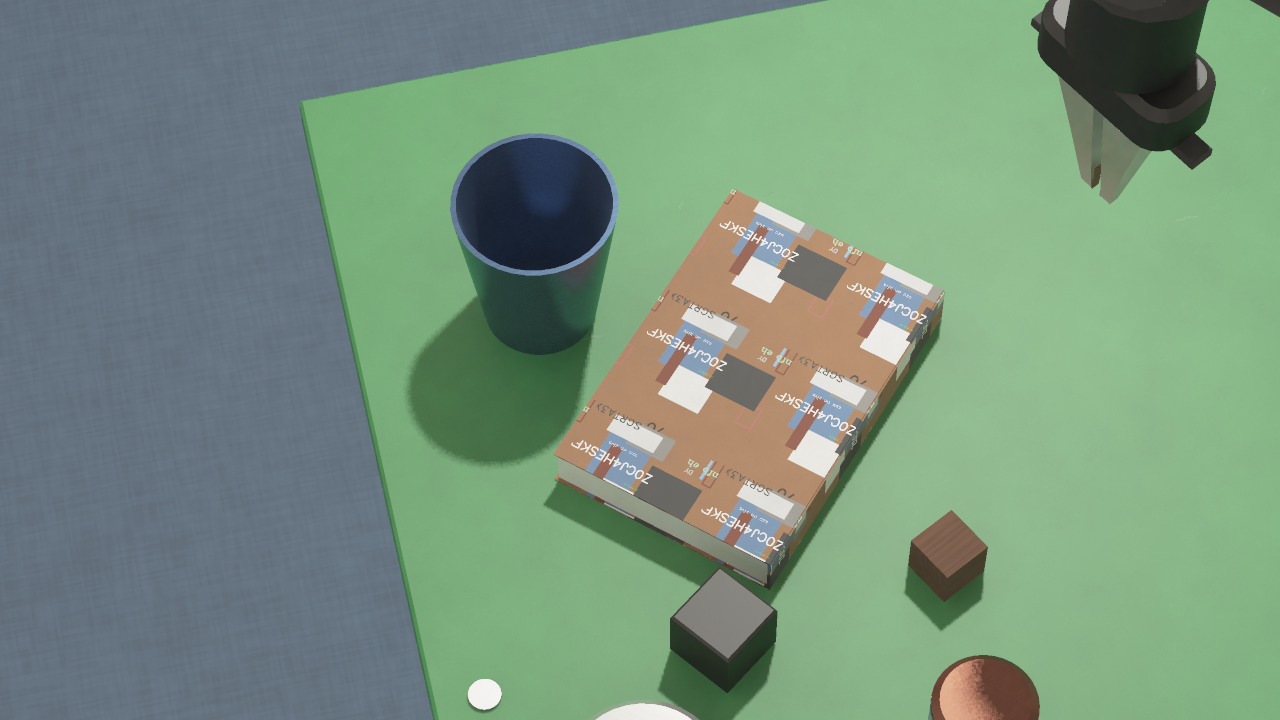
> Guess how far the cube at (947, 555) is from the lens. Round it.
6 ft
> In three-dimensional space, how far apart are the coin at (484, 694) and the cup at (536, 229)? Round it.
1 ft
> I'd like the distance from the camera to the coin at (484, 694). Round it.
6 ft
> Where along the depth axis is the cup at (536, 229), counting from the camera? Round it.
7 ft
